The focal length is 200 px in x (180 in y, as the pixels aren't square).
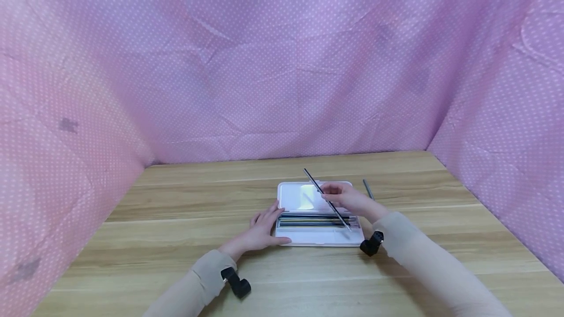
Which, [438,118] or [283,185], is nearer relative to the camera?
[283,185]

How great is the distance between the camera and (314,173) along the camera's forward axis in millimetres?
652

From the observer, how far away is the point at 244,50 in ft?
1.780

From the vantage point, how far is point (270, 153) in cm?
71.2

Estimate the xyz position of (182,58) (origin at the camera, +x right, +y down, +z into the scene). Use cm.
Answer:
(-27.4, -30.0, 54.7)

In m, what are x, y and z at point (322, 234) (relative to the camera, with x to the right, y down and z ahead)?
(0.088, 0.196, 0.475)

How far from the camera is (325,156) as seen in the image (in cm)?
74.2

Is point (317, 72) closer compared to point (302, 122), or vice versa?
point (317, 72)

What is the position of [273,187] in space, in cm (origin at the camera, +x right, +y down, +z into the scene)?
(-3.3, 9.7, 61.2)

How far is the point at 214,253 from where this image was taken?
1.263 ft

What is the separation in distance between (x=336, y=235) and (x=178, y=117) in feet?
1.933

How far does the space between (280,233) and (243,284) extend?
134mm

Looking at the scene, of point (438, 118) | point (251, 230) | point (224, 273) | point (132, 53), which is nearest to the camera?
point (224, 273)

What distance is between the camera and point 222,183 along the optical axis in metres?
0.636

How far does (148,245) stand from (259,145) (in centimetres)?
42.3

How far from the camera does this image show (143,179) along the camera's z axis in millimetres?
673

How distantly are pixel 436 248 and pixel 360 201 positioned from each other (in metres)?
0.137

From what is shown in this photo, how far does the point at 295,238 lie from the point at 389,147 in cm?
49.1

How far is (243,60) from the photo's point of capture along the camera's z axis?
1.836ft

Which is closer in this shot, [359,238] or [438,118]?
[359,238]

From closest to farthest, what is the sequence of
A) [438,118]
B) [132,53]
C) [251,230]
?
[251,230] < [132,53] < [438,118]

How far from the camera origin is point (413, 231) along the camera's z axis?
1.133ft

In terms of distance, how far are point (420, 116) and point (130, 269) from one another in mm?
882
